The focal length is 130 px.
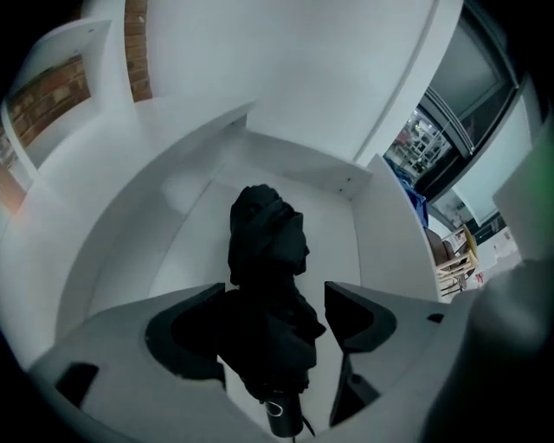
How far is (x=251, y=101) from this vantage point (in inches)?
6.43

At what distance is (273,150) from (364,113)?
0.455 m

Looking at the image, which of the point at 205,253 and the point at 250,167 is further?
the point at 250,167

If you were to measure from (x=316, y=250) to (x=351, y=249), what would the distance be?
77 millimetres

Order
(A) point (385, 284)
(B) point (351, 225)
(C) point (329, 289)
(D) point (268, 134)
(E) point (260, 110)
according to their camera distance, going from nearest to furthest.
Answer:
(C) point (329, 289) < (A) point (385, 284) < (D) point (268, 134) < (B) point (351, 225) < (E) point (260, 110)

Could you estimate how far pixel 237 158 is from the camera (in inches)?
9.63

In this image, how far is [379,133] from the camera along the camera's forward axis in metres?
0.384

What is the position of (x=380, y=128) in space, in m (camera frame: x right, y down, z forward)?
(0.407, -0.365, 0.367)

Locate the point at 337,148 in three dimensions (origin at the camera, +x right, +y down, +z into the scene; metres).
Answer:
(0.264, -0.320, 0.499)

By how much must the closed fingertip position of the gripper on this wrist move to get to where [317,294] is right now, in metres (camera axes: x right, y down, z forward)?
(0.050, 0.052, 0.059)

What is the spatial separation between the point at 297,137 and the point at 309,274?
54.4 centimetres

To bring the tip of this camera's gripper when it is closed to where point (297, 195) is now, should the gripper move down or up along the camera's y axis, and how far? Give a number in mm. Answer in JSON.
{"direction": "up", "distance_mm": 106}

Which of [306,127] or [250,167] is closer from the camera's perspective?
[250,167]

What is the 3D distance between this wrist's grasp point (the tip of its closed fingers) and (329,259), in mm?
121

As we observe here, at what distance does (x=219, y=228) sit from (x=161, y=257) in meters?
0.093

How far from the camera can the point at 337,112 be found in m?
0.379

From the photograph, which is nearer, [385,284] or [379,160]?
[385,284]

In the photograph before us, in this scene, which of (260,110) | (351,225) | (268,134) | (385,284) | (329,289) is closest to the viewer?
(329,289)

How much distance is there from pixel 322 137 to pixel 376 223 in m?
0.454

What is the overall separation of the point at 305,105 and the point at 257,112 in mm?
193

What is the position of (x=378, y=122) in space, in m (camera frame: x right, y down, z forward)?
(0.397, -0.386, 0.357)

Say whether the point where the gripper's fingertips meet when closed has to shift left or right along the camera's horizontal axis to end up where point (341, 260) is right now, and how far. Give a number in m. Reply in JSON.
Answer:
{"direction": "right", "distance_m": 0.103}

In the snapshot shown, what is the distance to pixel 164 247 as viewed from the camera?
144 millimetres

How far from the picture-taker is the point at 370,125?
1.246 feet

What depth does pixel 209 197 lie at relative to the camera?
0.209m

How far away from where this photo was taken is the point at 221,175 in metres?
0.236

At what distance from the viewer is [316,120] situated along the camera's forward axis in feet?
1.400
